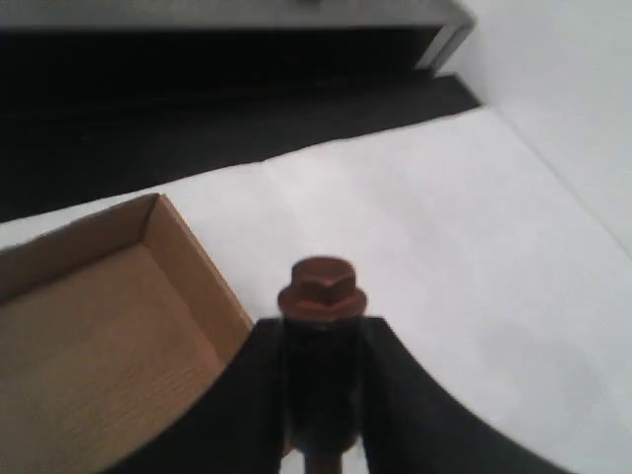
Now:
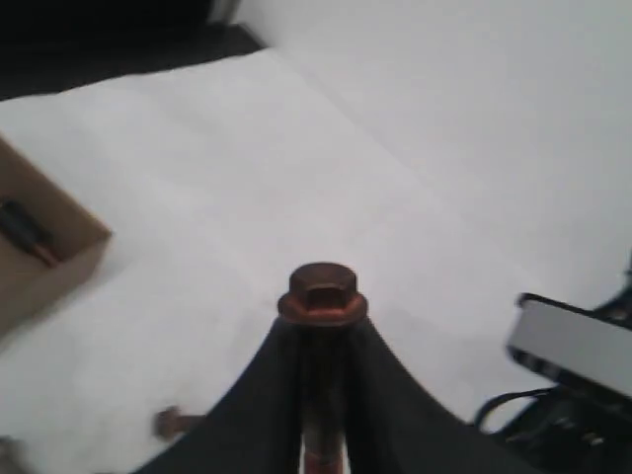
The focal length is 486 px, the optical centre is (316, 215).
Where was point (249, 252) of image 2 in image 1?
hidden
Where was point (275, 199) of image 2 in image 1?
[524, 342]
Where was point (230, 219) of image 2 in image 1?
[466, 373]
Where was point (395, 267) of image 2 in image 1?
out of view
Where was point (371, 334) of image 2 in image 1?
on the gripper
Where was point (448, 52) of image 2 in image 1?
out of view
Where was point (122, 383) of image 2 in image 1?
out of view
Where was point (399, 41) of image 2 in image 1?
out of view
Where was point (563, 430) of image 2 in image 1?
out of view
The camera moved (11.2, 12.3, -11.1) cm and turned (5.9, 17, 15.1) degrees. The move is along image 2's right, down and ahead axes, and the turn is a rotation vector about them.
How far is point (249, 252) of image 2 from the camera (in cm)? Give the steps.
Match in image 1: hidden, so can't triangulate
Depth by eye: about 44.3 cm
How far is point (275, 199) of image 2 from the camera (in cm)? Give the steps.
Match in image 1: (524, 342)
Lens distortion: small
Corrected for the turn = (524, 342) rotated by (-5.9, -17, -15.1) degrees = (403, 346)
Shift in y = 346 - 199 = 147 px
Pixels from centre = 346 - 215 = 131 px
Depth = (focal length * move down - pixels from centre * move ahead) / shift = (486 * 12.3 - 131 * (-11.1)) / 147 = (5977.8 - (-1454.1)) / 147 = 7431.9 / 147 = 50.6 cm
